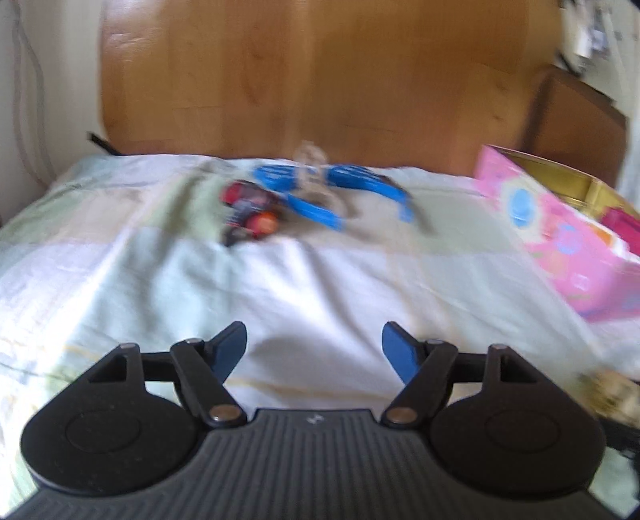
Q1. Is the open pink biscuit tin seen at (560,248) out past 40 cm from the camera? Return a boolean.
A1. false

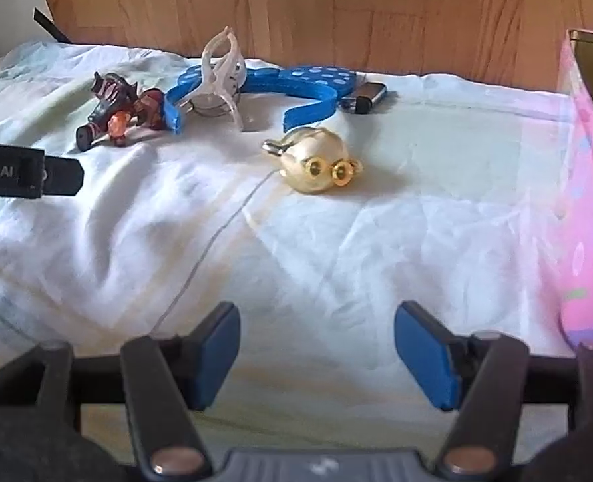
Q2. Is pixel (242,246) out past 12 cm from the camera? Return a boolean.
A2. true

